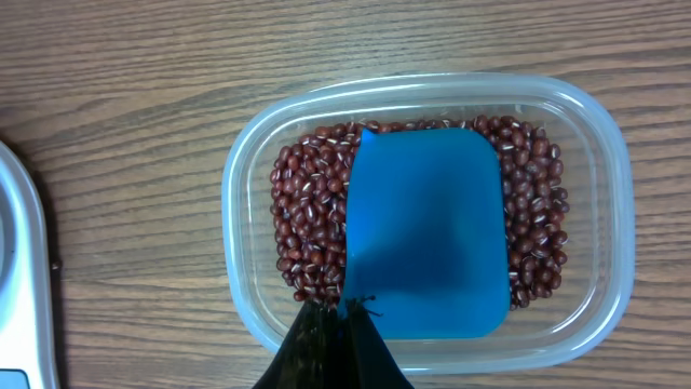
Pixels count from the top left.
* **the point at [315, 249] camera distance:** 16.7 cm
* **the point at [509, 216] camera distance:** 15.9 cm
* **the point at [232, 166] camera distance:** 14.1 cm
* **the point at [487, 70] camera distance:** 19.8 cm
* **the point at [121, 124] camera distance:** 22.4 cm
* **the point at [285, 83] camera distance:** 21.1 cm
